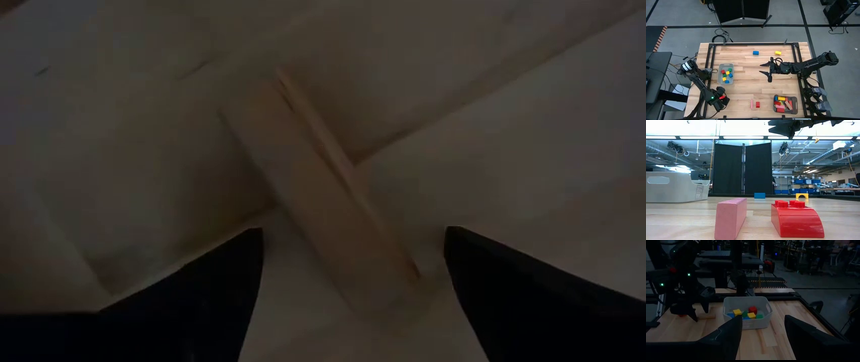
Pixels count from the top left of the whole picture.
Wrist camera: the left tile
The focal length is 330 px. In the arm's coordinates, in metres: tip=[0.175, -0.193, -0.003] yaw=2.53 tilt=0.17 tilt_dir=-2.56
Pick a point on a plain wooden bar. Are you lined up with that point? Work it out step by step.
Plain wooden bar: at (323, 205)
Going straight down, the gripper lands at: (354, 239)
Error right in the image: about -0.011 m
Error up in the image: about 0.012 m
Image right, in the arm's axes = (cos(yaw), sin(yaw)) = (cos(2.53), sin(2.53)) = (-0.819, 0.574)
Image up, in the arm's axes = (-sin(yaw), cos(yaw)) = (-0.574, -0.819)
Move = error right * image right + error up * image up = -0.011 * (-0.819, 0.574) + 0.012 * (-0.574, -0.819) = (0.002, -0.016) m
Target = tip + move = (0.175, -0.193) + (0.002, -0.016) = (0.177, -0.209) m
Distance to move = sqrt(0.002^2 + (-0.016)^2) = 0.016 m
Lined up (within 0.02 m)? 0.016 < 0.02, so yes
